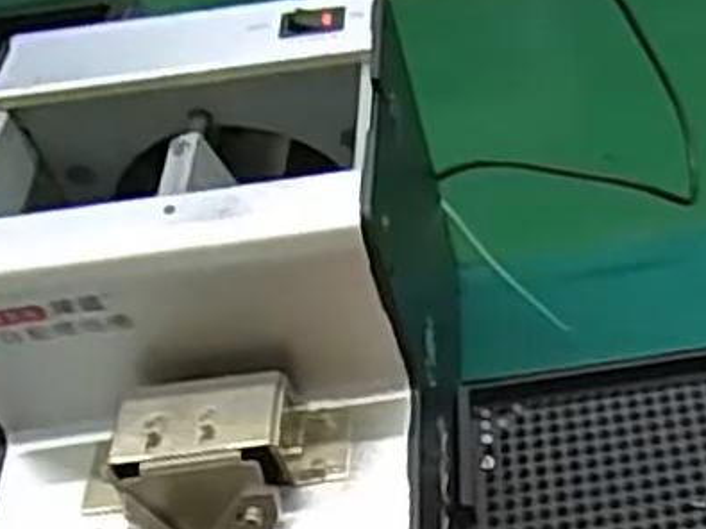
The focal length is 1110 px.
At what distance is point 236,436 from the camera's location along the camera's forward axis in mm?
317

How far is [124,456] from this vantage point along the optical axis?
32.0cm

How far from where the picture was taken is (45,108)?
38.7cm

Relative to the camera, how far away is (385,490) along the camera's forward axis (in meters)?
0.318

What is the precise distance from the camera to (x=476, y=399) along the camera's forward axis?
1.363 feet

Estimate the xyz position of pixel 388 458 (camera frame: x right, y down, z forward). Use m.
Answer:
(0.011, 0.056, 0.324)

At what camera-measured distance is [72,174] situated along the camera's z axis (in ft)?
1.312

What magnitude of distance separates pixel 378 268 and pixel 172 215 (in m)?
0.057

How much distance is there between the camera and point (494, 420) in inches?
16.06

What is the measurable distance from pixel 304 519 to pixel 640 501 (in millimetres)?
122

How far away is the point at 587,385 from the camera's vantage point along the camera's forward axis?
0.413m

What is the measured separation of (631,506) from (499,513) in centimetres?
4.5

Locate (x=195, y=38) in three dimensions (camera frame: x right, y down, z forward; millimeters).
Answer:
(-48, -73, 386)

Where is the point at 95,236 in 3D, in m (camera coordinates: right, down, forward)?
(-0.066, -0.007, 0.322)

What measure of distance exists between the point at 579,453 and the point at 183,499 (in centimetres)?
14.5

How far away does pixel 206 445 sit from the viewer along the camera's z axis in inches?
12.47
